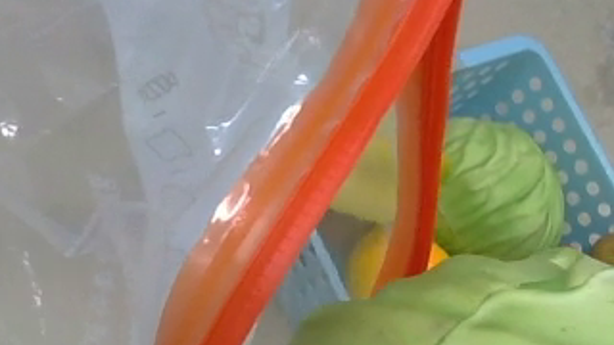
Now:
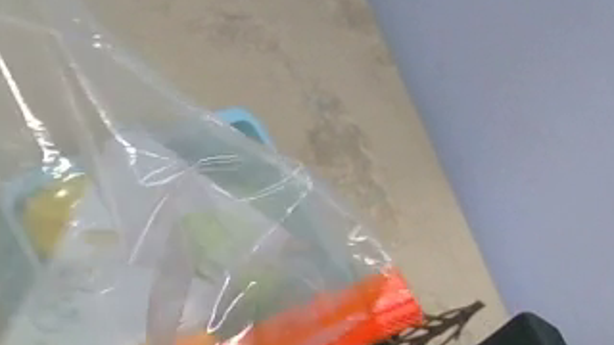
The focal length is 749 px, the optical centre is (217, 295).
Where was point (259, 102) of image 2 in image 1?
[542, 32]
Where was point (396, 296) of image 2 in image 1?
moved
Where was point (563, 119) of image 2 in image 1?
out of view
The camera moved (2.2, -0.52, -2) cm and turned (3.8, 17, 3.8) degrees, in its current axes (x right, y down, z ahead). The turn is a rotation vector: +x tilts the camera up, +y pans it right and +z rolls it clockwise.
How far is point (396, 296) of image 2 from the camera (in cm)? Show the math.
In image 1: it moved, so can't triangulate
Depth by eye ≈ 12.8 cm
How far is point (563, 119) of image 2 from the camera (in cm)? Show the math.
In image 1: out of view, so can't triangulate
Depth by eye ≈ 72.2 cm
